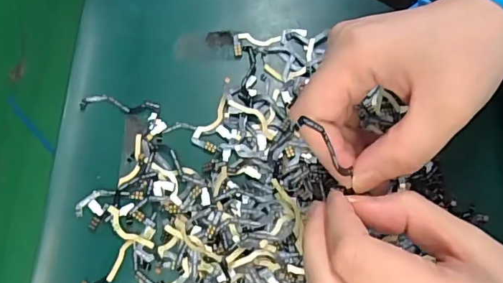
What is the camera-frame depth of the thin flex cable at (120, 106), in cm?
31.6
